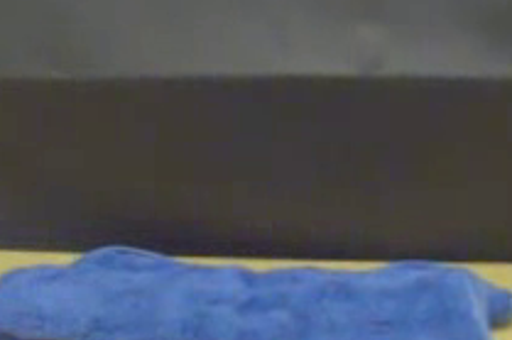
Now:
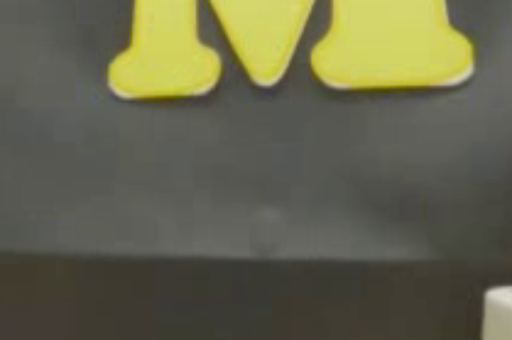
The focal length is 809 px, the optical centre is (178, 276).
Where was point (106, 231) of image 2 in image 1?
[196, 60]
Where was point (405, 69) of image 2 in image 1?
out of view
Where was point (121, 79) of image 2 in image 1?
out of view
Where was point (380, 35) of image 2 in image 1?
out of view
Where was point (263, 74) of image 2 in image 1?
out of view
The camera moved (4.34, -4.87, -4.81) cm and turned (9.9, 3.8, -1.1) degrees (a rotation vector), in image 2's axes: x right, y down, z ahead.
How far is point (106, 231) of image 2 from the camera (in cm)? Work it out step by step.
In image 1: (196, 60)
Lens distortion: too large to triangulate
Depth ≈ 81.9 cm
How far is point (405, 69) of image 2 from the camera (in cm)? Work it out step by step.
In image 1: out of view, so can't triangulate
Depth ≈ 71.3 cm
